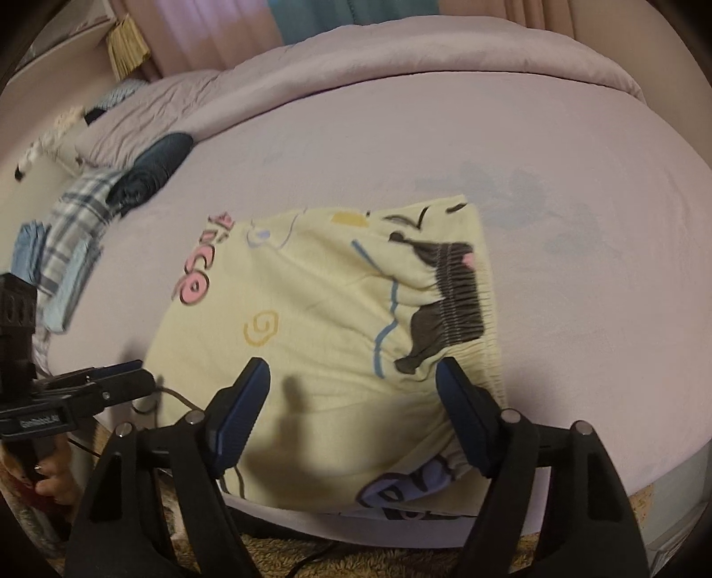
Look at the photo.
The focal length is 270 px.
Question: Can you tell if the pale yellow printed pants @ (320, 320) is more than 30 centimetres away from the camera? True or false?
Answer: False

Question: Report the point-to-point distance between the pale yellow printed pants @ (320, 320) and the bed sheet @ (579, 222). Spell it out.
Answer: Twenty centimetres

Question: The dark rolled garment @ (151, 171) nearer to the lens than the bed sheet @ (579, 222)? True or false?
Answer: False

